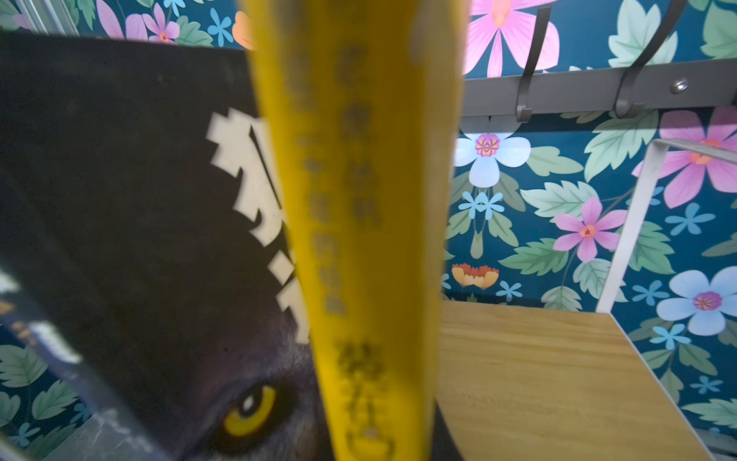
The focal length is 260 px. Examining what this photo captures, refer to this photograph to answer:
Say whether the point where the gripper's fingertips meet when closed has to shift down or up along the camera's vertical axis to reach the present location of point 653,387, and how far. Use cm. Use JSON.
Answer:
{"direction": "down", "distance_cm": 6.1}

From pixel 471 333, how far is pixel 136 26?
1.812ft

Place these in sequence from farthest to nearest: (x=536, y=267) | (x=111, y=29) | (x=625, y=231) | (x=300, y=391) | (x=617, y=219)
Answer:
(x=111, y=29) > (x=536, y=267) > (x=617, y=219) > (x=625, y=231) > (x=300, y=391)

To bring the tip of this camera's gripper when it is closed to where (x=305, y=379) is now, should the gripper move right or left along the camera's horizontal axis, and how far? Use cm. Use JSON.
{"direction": "left", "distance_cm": 2.4}

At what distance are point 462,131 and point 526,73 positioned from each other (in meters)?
0.09

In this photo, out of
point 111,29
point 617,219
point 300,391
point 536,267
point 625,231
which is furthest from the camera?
point 111,29

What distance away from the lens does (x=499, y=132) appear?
0.940ft

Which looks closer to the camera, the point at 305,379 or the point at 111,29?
the point at 305,379

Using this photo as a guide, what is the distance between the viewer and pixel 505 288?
360 mm

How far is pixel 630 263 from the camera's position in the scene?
0.30 metres

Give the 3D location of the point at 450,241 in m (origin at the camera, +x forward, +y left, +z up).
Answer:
(0.356, -0.091, -0.024)

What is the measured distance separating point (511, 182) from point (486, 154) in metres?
0.04

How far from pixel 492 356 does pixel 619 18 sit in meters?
0.29

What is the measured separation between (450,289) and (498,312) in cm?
13.1

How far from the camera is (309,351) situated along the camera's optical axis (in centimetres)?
9.0

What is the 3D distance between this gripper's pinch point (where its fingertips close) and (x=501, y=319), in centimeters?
19.4

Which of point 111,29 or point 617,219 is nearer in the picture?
point 617,219

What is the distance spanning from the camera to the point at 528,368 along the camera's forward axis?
204mm

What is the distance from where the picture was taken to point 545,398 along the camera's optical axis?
18.4 cm

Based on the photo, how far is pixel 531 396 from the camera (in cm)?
18.6

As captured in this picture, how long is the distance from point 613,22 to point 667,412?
28.6 centimetres

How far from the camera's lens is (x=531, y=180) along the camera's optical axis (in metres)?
0.30

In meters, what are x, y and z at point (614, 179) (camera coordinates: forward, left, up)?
(0.275, -0.243, 0.042)

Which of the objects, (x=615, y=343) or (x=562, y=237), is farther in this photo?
(x=562, y=237)

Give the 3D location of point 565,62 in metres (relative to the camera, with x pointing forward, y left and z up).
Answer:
(0.244, -0.169, 0.141)

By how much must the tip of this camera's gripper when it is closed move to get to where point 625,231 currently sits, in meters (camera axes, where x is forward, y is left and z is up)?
(0.119, -0.199, 0.043)

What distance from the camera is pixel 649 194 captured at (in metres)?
0.20
